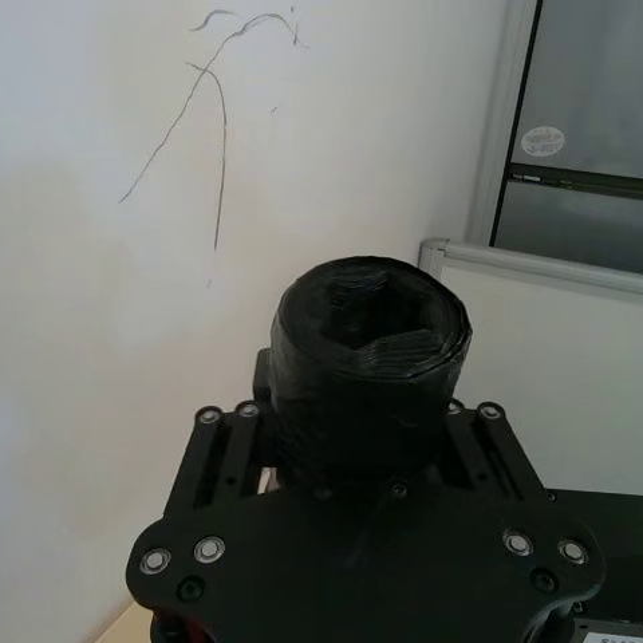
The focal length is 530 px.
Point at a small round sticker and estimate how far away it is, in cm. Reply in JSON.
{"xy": [543, 144], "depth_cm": 96.6}
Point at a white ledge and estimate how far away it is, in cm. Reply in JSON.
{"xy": [600, 276], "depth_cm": 68.5}
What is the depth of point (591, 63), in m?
0.900
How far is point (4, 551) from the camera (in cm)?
25.9
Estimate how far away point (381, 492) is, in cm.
12.2
